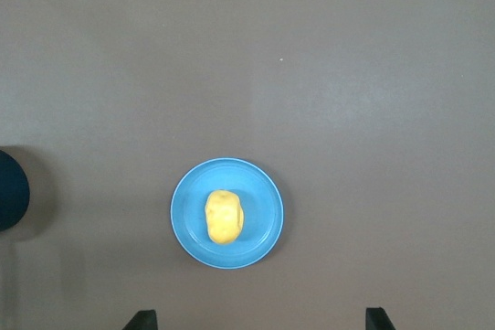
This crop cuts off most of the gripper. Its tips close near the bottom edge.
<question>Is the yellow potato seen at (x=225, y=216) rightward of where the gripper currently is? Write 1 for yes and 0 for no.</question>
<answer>0</answer>
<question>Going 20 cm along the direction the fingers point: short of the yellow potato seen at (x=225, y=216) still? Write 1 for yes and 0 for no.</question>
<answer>1</answer>
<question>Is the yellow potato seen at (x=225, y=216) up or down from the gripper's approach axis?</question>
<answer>down</answer>
